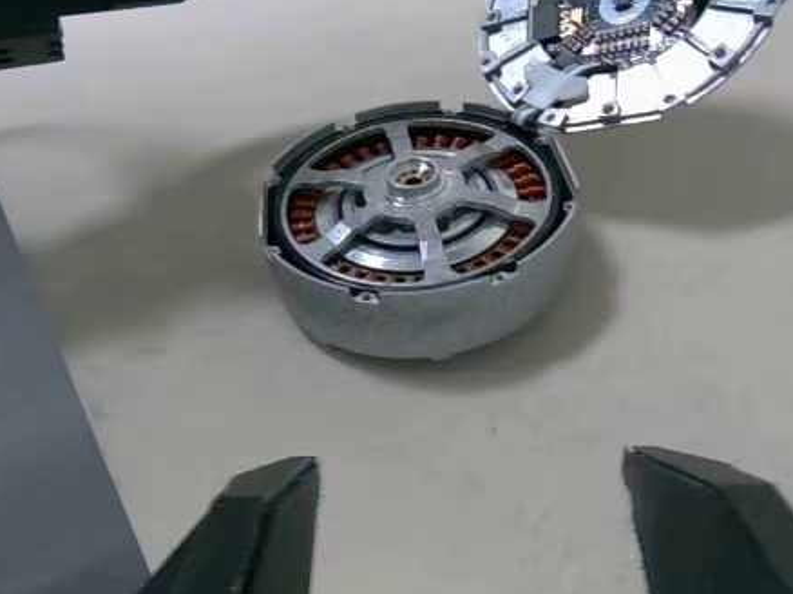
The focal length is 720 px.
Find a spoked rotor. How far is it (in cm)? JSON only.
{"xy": [417, 185], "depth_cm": 19.6}
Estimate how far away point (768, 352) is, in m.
0.184
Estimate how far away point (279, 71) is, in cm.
30.9
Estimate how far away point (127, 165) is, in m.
0.277
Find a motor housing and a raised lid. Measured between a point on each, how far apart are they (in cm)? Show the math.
Motor housing: pixel (420, 227), depth ≈ 18.9 cm
Raised lid: pixel (632, 28), depth ≈ 19.8 cm
Gap in the image plane ≈ 8.4 cm
Depth gap = 19.8 − 18.9 = 0.9 cm
Straight-line distance = √(gap in the image plane² + depth gap²) = √(8.4² + 0.9²) = 8.4 cm
